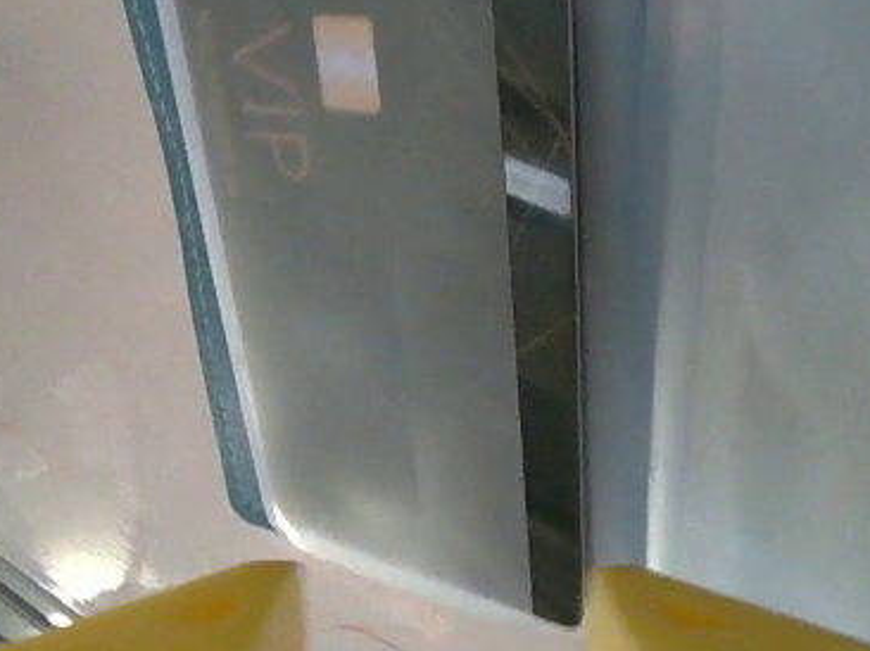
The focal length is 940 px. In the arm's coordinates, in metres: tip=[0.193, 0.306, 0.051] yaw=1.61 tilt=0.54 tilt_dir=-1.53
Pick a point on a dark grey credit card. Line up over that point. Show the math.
Dark grey credit card: at (369, 274)
Going straight down, the gripper lands at: (571, 452)
Offset right in the picture ≈ -0.030 m
Offset up in the picture ≈ 0.016 m
Picture right, in the arm's axes = (cos(yaw), sin(yaw)) = (cos(1.61), sin(1.61)) = (-0.039, 0.999)
Picture up, in the arm's axes = (-sin(yaw), cos(yaw)) = (-0.999, -0.039)
Move = offset right × picture right + offset up × picture up = -0.030 × (-0.039, 0.999) + 0.016 × (-0.999, -0.039) = (-0.015, -0.031) m
Goal = tip + move = (0.193, 0.306) + (-0.015, -0.031) = (0.178, 0.275) m
Distance to move = √((-0.015)² + (-0.031)²) = 0.034 m
Lined up before moving (within 0.02 m)? 0.034 ≥ 0.02, so no
